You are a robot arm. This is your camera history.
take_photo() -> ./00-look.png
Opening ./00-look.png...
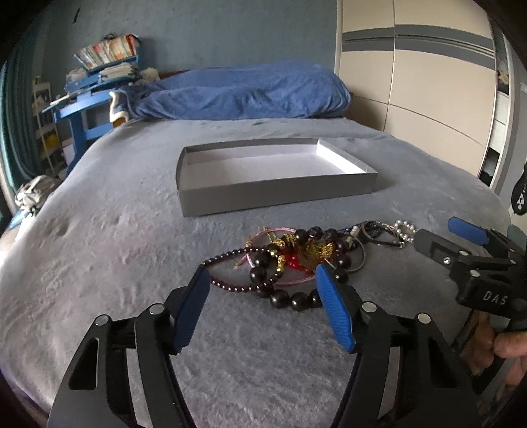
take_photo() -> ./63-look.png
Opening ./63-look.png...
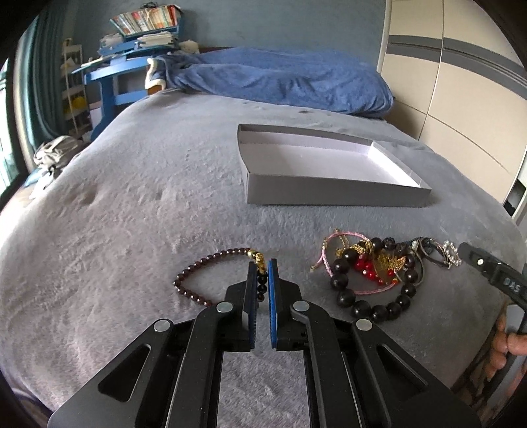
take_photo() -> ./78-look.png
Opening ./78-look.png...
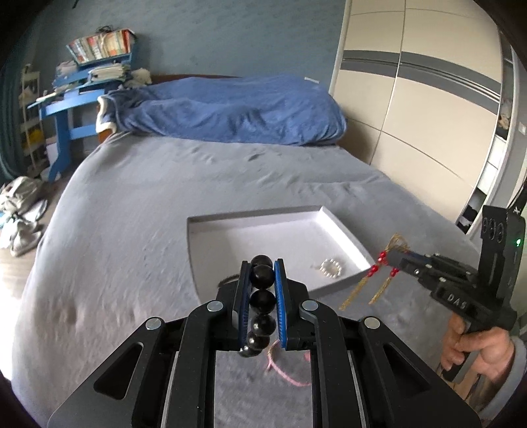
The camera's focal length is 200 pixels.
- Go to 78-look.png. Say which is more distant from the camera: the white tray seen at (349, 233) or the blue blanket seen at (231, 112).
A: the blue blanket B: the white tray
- A
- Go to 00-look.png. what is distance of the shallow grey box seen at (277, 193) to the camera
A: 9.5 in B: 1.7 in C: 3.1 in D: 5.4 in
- A
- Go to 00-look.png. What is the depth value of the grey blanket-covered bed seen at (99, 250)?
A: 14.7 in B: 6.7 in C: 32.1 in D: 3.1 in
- B
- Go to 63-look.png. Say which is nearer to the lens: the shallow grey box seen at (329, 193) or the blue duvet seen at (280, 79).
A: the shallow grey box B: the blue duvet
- A
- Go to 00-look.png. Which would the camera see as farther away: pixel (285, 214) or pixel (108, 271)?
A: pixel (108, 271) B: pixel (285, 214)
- B
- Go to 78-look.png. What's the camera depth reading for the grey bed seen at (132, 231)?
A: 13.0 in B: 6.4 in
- A
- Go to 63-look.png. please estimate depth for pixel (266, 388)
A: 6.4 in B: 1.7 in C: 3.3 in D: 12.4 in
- C
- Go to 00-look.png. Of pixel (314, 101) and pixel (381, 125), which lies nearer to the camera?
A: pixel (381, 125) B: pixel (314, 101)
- B
